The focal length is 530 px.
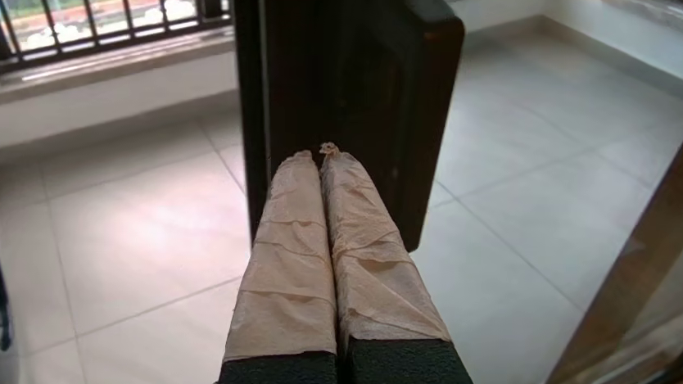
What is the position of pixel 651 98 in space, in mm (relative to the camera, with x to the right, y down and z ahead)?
(1273, -386, 2387)

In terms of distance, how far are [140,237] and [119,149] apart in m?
0.501

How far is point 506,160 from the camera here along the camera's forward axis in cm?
208.7

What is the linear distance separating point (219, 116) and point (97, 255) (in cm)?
83.9

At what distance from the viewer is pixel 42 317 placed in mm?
1341

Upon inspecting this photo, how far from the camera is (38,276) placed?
4.751ft

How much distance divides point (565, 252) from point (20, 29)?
2086 millimetres

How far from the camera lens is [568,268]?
1.690 metres

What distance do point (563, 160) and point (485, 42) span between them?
2.930ft

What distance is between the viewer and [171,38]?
7.213 feet

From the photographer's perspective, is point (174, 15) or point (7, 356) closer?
point (7, 356)

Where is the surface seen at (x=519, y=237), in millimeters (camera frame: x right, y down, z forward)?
(565, 150, 1800)

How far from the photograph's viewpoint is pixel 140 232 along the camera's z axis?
163.4cm

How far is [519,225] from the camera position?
6.035 feet

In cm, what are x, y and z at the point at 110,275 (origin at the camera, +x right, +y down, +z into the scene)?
(-67.7, 24.5, 147.7)

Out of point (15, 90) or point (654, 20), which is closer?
point (15, 90)

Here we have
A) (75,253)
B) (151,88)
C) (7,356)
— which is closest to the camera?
(7,356)

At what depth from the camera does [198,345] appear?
1335 millimetres

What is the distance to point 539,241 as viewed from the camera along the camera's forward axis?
70.07 inches

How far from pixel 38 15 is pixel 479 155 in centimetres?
177.6

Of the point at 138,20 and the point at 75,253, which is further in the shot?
the point at 138,20

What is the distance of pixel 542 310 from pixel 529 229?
330 mm

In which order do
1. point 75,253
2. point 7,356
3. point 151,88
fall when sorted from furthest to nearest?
1. point 151,88
2. point 75,253
3. point 7,356
